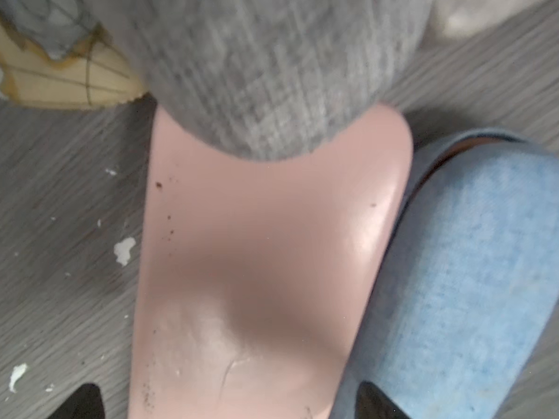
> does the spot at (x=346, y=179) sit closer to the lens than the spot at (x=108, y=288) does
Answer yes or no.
yes
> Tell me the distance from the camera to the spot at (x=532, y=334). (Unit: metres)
0.112 m
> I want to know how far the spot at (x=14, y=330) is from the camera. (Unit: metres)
0.104 m
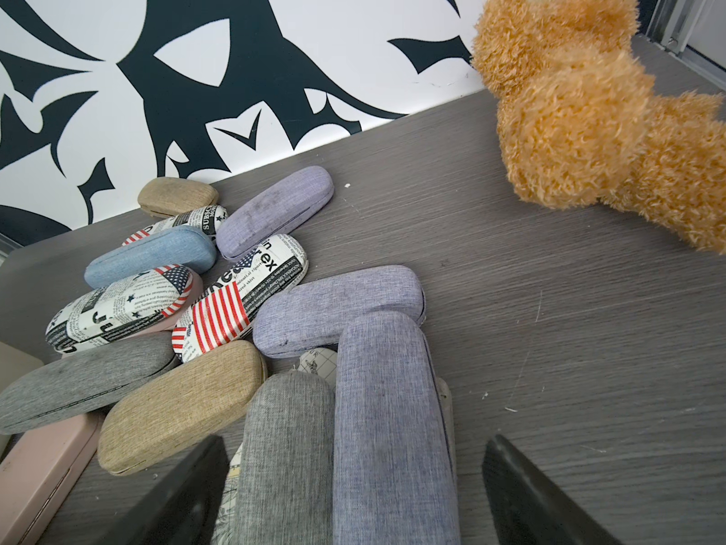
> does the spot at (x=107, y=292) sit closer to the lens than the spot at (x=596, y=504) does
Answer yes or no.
no
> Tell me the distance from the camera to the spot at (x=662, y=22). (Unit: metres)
0.397 m
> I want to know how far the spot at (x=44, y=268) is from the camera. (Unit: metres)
0.537 m
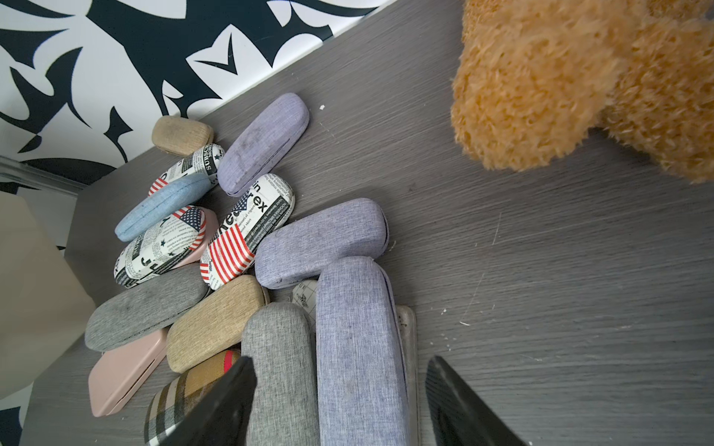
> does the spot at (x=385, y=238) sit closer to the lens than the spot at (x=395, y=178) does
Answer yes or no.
yes
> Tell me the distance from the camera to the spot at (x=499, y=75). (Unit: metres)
0.101 m
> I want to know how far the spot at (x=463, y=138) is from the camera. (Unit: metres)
0.141 m
